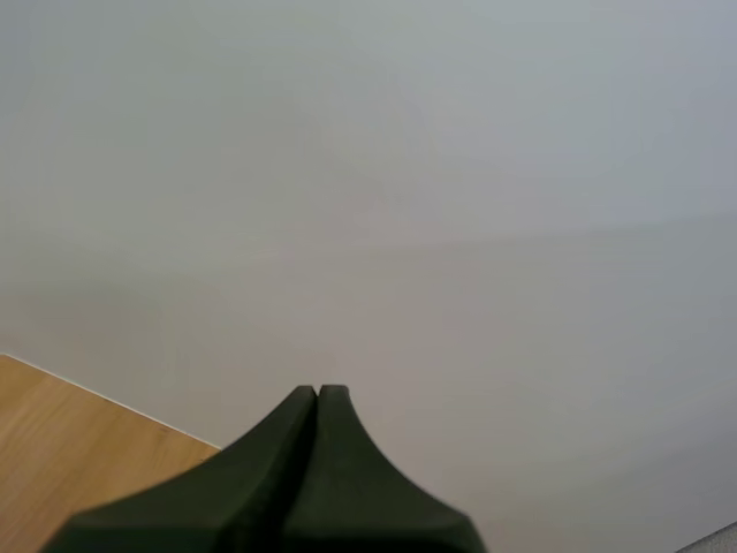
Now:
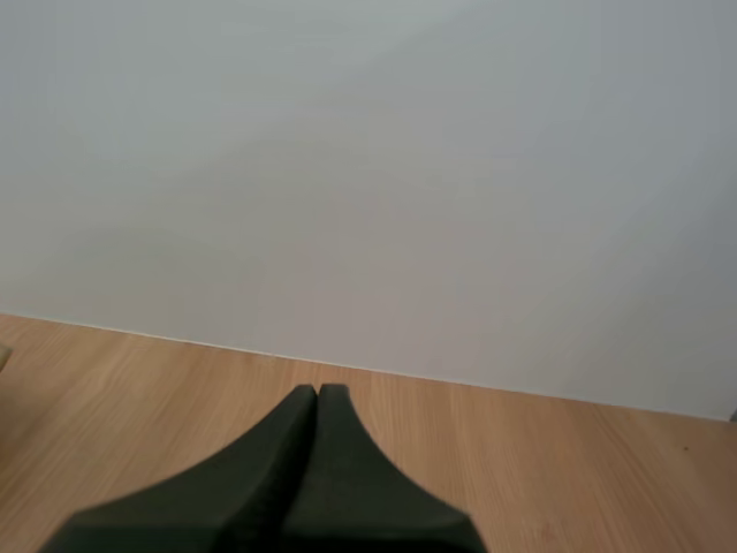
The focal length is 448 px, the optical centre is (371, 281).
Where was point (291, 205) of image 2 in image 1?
[231, 337]
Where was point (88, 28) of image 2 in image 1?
[50, 122]
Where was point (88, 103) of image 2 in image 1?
[39, 184]
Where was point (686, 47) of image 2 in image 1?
[650, 350]
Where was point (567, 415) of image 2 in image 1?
out of view
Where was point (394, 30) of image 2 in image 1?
[372, 238]
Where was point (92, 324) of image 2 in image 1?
[14, 355]
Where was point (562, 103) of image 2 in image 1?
[518, 351]
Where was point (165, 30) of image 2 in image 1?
[133, 153]
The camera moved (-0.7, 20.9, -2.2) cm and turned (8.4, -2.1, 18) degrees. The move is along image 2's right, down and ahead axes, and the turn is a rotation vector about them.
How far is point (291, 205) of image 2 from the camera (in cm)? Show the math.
Match in image 1: (231, 337)
Lens distortion: small
Without the rotation = (231, 337) rotated by (-8.4, 2.1, -18) degrees = (279, 443)
Disparity in y = 443 - 205 = 238 px
Pixels from centre = 443 - 281 = 162 px
Depth = (focal length * move down - pixels from centre * move ahead) / disparity = (448 * 20.9 - 162 * (-2.2)) / 238 = (9363.2 - (-356.4)) / 238 = 9719.6 / 238 = 40.8 cm
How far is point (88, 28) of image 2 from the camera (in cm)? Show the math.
Match in image 1: (50, 122)
Lens distortion: small
Without the rotation = (50, 122) rotated by (-8.4, 2.1, -18) degrees = (60, 292)
Disparity in y = 292 - 28 = 264 px
Pixels from centre = 292 - 281 = 11 px
Depth = (focal length * move down - pixels from centre * move ahead) / disparity = (448 * 20.9 - 11 * (-2.2)) / 264 = (9363.2 - (-24.2)) / 264 = 9387.4 / 264 = 35.6 cm
